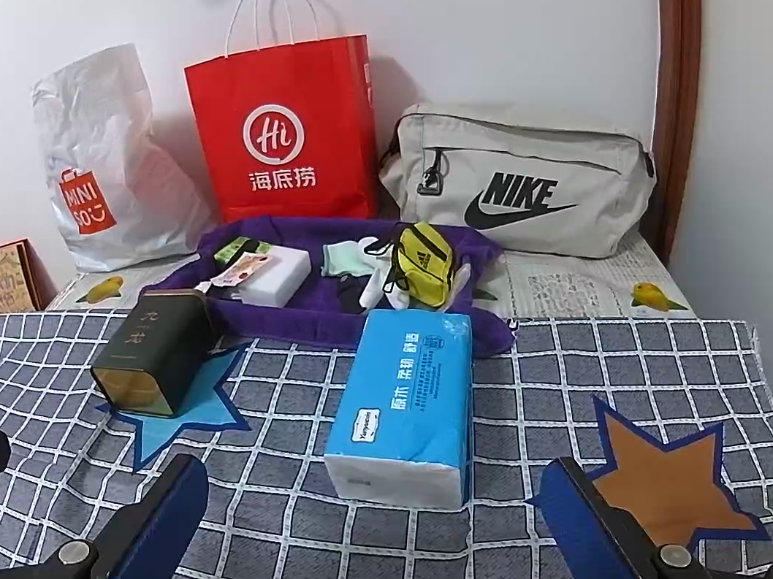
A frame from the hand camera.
Which one is closer up, the purple cloth tray at (293, 323) or the dark tea tin at (154, 352)?
Answer:
The dark tea tin is closer to the camera.
Along the viewing direction, how far away is the blue tissue pack at (410, 407)?
Answer:
0.297 meters.
Quick check: width of the blue tissue pack at (410, 407)?
Answer:
roughly 0.090 meters
